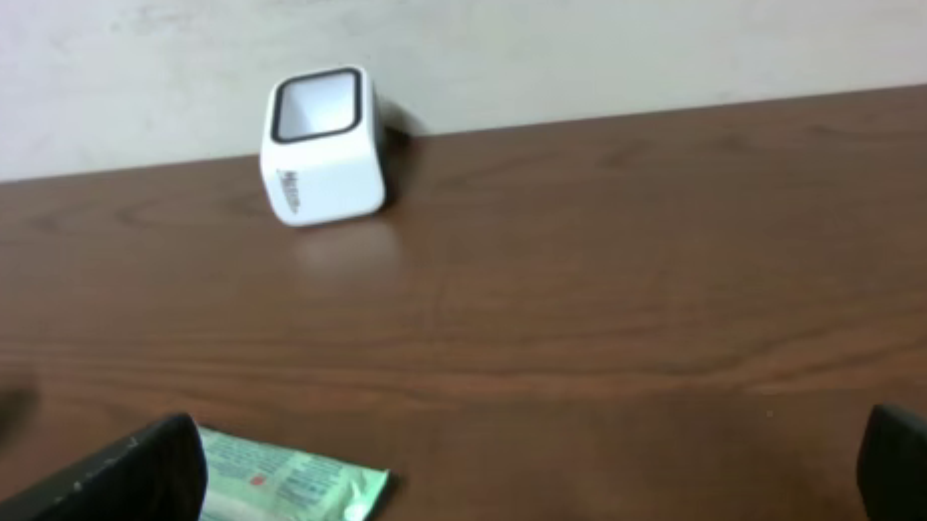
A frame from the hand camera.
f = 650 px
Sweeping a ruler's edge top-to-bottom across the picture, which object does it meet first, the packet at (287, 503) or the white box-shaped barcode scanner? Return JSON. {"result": "the white box-shaped barcode scanner"}
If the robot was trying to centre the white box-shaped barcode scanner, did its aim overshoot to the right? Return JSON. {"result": "yes"}
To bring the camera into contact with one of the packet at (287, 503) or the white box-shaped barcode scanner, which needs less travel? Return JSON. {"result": "the packet"}
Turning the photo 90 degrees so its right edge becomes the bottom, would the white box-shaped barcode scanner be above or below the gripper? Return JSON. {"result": "above"}
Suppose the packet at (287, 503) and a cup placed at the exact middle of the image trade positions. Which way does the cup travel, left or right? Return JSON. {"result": "left"}
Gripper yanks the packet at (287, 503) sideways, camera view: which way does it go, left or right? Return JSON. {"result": "right"}
